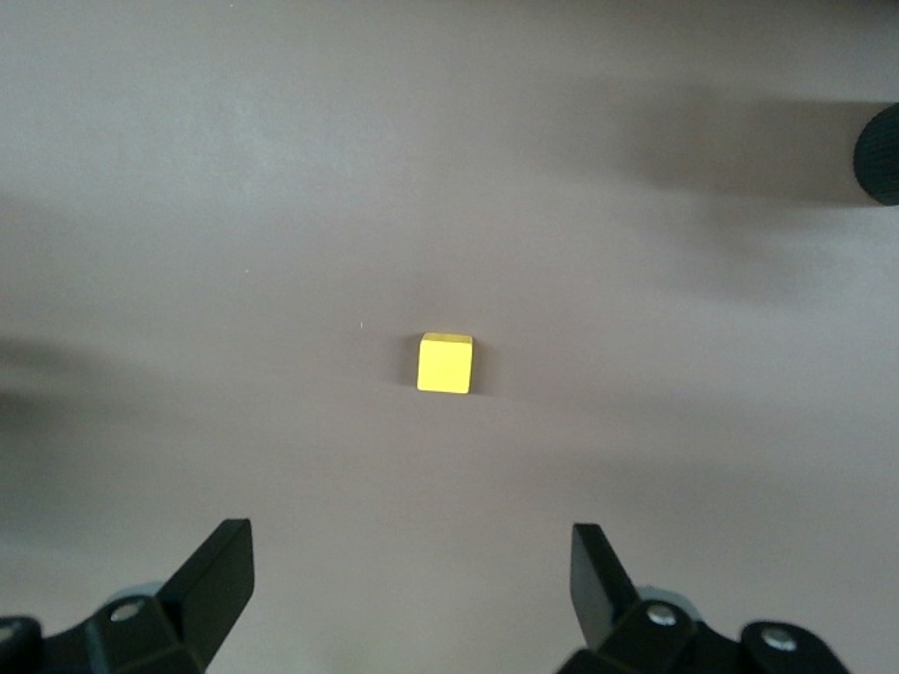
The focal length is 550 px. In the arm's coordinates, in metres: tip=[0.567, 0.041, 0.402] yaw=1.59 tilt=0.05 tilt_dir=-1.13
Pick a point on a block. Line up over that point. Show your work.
Block: pixel (447, 365)
Where the gripper would land: (456, 350)
Error right in the image ≈ -0.008 m
Error up in the image ≈ -0.015 m
Image right, in the arm's axes = (cos(yaw), sin(yaw)) = (cos(1.59), sin(1.59)) = (-0.019, 1.000)
Image up, in the arm's axes = (-sin(yaw), cos(yaw)) = (-1.000, -0.019)
Move = error right × image right + error up × image up = -0.008 × (-0.019, 1.000) + (-0.015) × (-1.000, -0.019) = (0.015, -0.008) m
Target = tip + move = (0.567, 0.041) + (0.015, -0.008) = (0.582, 0.033) m
Distance to move = √(0.015² + (-0.008)²) = 0.017 m
Lined up already (within 0.02 m)? 0.017 < 0.02, so yes
